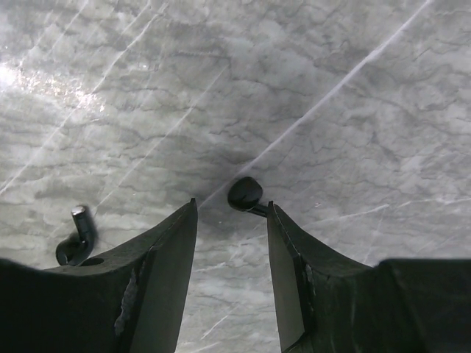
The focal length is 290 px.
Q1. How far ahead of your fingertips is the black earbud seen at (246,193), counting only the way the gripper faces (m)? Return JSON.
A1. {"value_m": 0.009}

